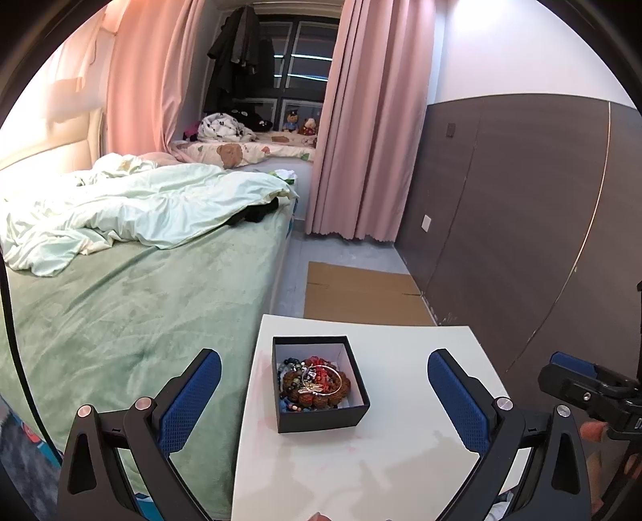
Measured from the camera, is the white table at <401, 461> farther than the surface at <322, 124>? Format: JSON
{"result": false}
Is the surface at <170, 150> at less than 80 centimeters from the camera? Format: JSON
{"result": false}
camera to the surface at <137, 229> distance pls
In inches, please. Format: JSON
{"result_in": 21.8}
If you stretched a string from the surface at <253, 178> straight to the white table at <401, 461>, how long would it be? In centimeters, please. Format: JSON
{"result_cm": 93.2}
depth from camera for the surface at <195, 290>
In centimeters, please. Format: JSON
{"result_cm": 45.9}
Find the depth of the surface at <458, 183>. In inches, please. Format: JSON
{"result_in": 42.5}
